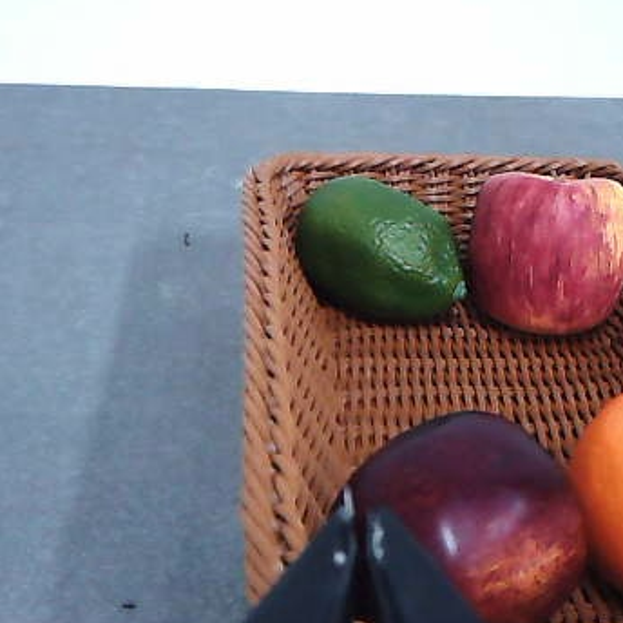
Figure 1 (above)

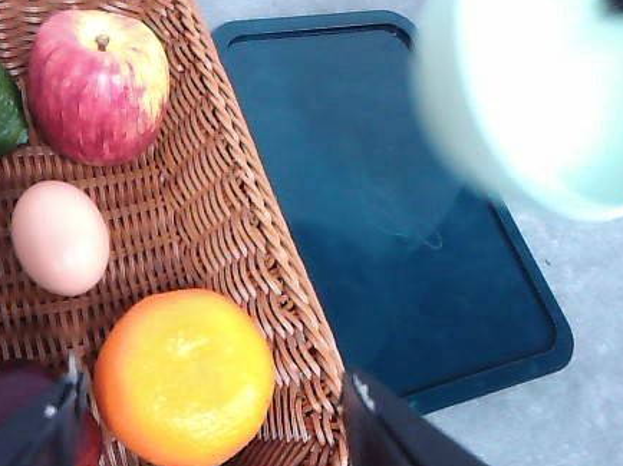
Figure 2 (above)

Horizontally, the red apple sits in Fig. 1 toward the right.
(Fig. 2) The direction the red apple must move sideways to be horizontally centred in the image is right.
